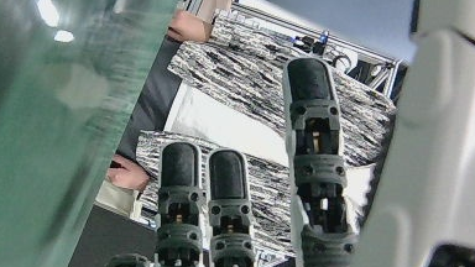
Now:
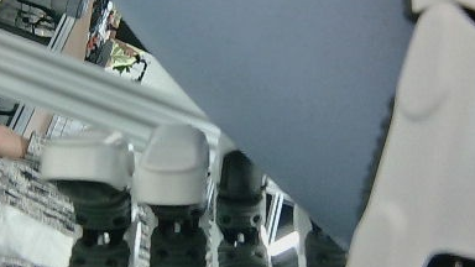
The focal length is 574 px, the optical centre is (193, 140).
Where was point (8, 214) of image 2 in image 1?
[194, 96]
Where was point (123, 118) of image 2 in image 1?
out of view
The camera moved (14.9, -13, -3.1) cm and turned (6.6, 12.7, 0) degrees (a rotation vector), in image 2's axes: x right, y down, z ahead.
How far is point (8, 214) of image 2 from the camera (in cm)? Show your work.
Match in image 1: (194, 96)
Lens distortion: small
With the camera's turn undone = (194, 96) rotated by (-6.6, -12.7, 0) degrees = (65, 162)
Parallax in x = 65 - 8 = 57 px
Pixels from centre = 65 - 193 = -128 px
Depth = (focal length × move right - pixels from centre × move ahead) / parallax = (574 × 14.9 - (-128) × (-3.1)) / 57 = (8552.6 - 396.8) / 57 = 8155.8 / 57 = 143.1 cm
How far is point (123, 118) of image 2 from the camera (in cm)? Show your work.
Match in image 1: out of view, so can't triangulate
Depth ≈ 61.3 cm
